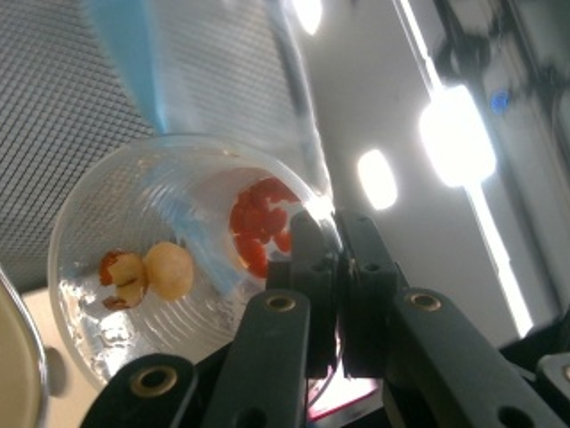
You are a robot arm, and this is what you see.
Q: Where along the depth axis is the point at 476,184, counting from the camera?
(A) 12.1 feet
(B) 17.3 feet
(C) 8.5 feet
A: C
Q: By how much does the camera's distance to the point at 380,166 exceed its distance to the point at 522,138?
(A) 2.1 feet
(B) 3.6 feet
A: A
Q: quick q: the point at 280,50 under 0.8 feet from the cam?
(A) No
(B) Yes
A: B
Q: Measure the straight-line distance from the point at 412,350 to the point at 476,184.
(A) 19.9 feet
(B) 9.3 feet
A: B
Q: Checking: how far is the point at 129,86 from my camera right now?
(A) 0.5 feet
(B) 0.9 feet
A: A
